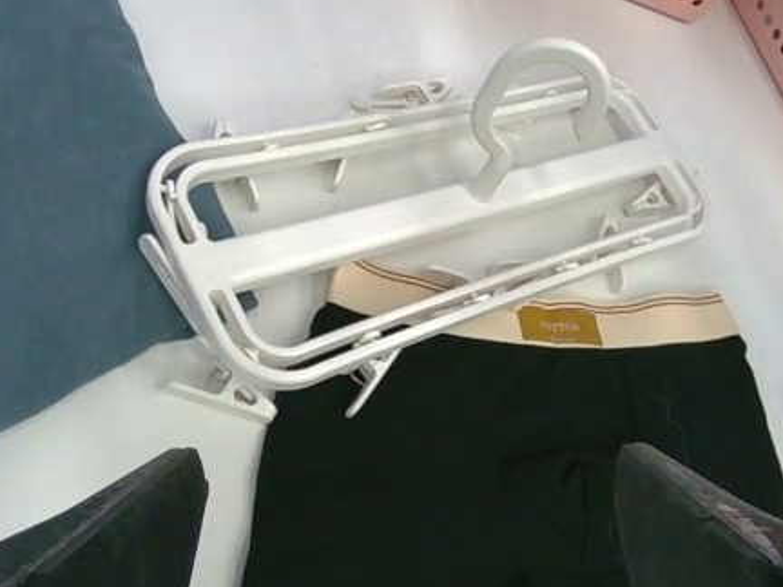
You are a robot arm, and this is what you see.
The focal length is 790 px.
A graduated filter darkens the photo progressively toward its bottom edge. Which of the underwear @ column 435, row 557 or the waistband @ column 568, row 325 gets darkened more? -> The underwear.
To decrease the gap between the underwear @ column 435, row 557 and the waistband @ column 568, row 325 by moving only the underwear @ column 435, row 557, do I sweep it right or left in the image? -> Right.
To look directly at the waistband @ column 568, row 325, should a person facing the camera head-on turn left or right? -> Left.
